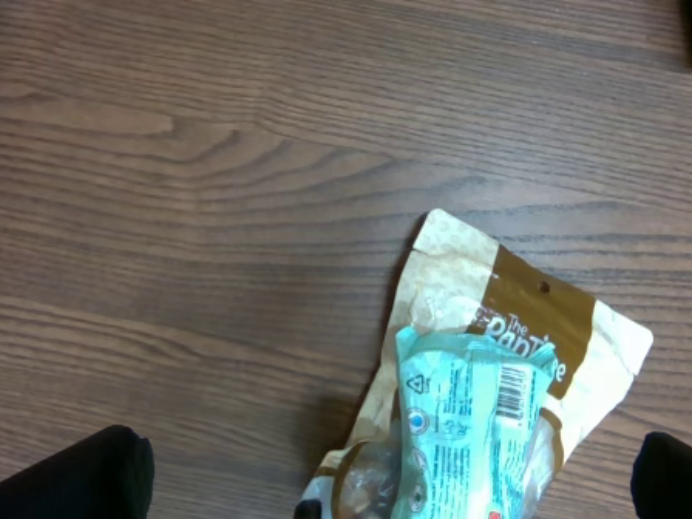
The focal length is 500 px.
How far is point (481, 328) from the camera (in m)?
0.260
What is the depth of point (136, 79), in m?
0.296
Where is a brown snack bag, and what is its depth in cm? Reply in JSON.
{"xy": [471, 291], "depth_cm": 26.2}
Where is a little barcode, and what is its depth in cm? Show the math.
Position in the image: (513, 386)
Edges: (509, 421), (516, 368)
Apparent size = √((516 − 509)² + (421 − 368)²) = 53 px
Actual size ≈ 2.6 cm
Depth = focal length × actual size ÷ apparent size = 500 × 2.6 ÷ 53 = 24.5 cm
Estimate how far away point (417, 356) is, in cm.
24.9
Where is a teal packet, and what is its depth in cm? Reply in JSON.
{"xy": [471, 386], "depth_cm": 24.3}
